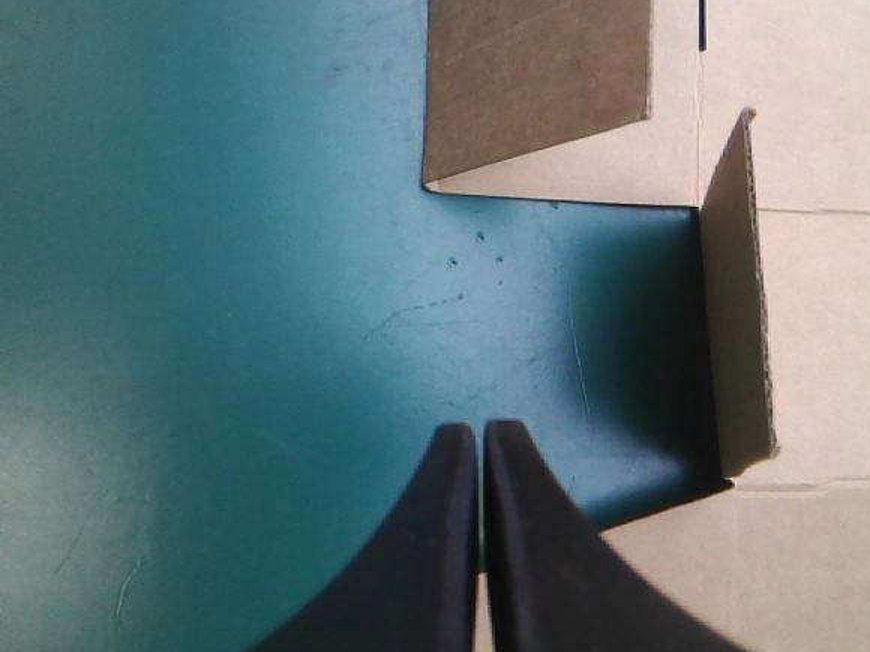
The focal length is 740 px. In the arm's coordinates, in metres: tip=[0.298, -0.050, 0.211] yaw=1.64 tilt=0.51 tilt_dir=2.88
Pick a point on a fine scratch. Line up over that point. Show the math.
Fine scratch: pixel (578, 352)
Where the gripper would land: (408, 422)
Error right in the picture ≈ 0.063 m
Error up in the picture ≈ 0.022 m
Picture right, in the arm's axes = (cos(yaw), sin(yaw)) = (cos(1.64), sin(1.64)) = (-0.069, 0.998)
Picture up, in the arm's axes = (-sin(yaw), cos(yaw)) = (-0.998, -0.069)
Move = error right × picture right + error up × picture up = 0.063 × (-0.069, 0.998) + 0.022 × (-0.998, -0.069) = (-0.026, 0.061) m
Target = tip + move = (0.298, -0.050) + (-0.026, 0.061) = (0.272, 0.011) m
Length of the move = √((-0.026)² + 0.061²) = 0.066 m
Lined up already (within 0.02 m)? 0.066 ≥ 0.02, so no
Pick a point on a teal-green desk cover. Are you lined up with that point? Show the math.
Teal-green desk cover: pixel (248, 318)
Where the gripper would land: (408, 422)
Error right in the picture ≈ -0.054 m
Error up in the picture ≈ 0.037 m
Picture right, in the arm's axes = (cos(yaw), sin(yaw)) = (cos(1.64), sin(1.64)) = (-0.069, 0.998)
Picture up, in the arm's axes = (-sin(yaw), cos(yaw)) = (-0.998, -0.069)
Move = error right × picture right + error up × picture up = -0.054 × (-0.069, 0.998) + 0.037 × (-0.998, -0.069) = (-0.033, -0.056) m
Target = tip + move = (0.298, -0.050) + (-0.033, -0.056) = (0.265, -0.106) m
Length of the move = √((-0.033)² + (-0.056)²) = 0.065 m
Lined up (within 0.02 m)? 0.065 ≥ 0.02, so no
